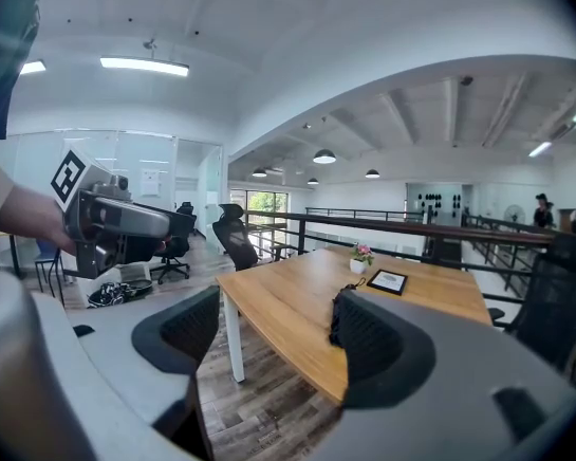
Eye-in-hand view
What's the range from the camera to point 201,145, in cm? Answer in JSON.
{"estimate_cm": 280.4}
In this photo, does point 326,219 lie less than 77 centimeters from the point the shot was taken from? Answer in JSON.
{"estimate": false}
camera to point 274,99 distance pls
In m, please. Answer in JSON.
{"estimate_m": 1.881}
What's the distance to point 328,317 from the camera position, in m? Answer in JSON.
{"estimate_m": 0.467}
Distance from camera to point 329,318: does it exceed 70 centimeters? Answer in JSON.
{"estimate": false}
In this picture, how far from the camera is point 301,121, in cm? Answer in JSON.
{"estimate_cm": 171.8}
